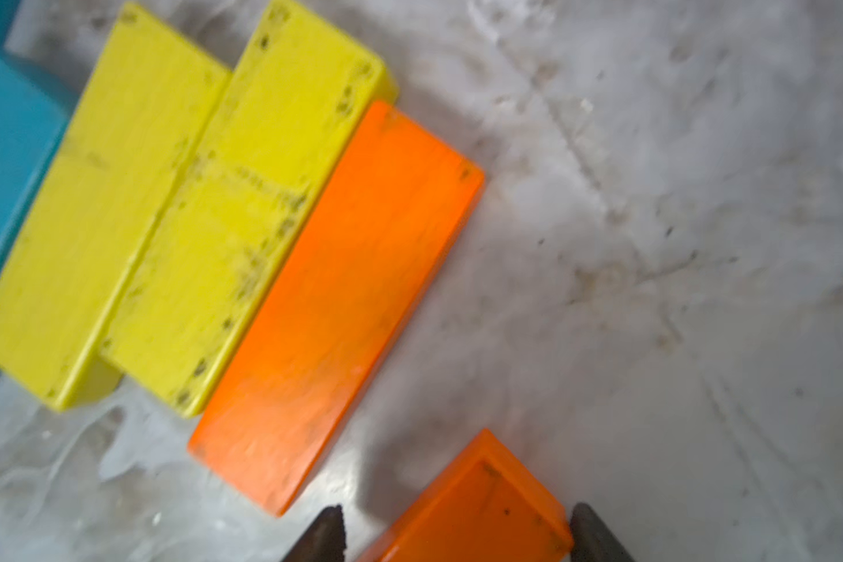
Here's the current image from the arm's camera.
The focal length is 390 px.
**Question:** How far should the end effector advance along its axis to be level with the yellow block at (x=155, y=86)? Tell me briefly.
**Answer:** Looks like 3.8cm.

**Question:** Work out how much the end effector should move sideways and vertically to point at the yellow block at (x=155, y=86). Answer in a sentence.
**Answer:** Shift it 7.1cm left and 9.0cm up.

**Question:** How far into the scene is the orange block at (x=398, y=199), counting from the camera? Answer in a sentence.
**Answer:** The camera is 8.4cm from the orange block at (x=398, y=199).

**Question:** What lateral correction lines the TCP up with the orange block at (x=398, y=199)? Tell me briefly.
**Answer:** 1.4cm left.

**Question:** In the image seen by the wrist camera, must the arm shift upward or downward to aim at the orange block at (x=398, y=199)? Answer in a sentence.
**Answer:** Go up to aim at the orange block at (x=398, y=199).

